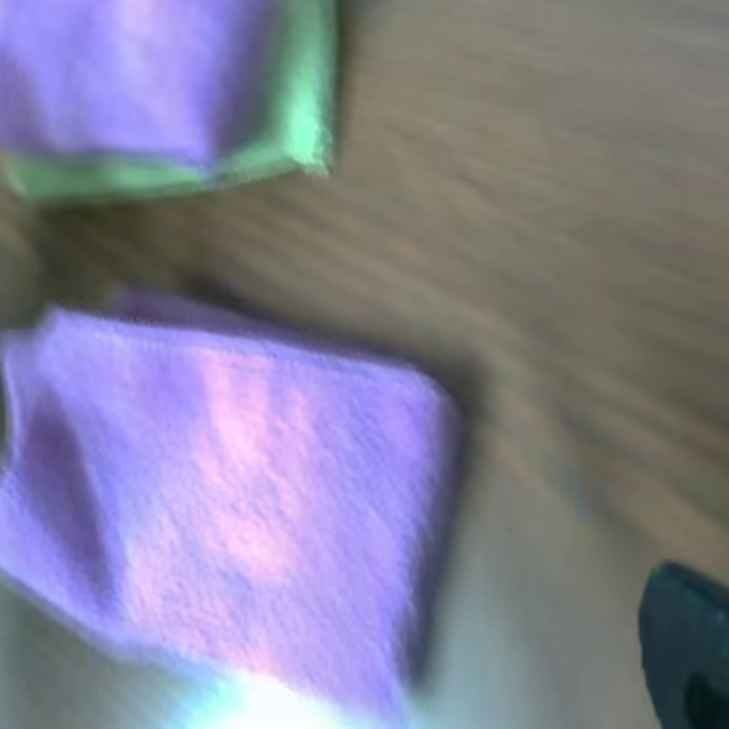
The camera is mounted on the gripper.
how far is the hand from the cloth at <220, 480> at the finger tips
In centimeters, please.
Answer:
The fingertips are 13.5 centimeters from the cloth at <220, 480>.
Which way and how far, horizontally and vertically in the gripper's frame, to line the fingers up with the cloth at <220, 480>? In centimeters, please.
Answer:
The sideways and vertical offset from the gripper's axis to the cloth at <220, 480> is 2.4 centimeters to the left and 5.7 centimeters down.
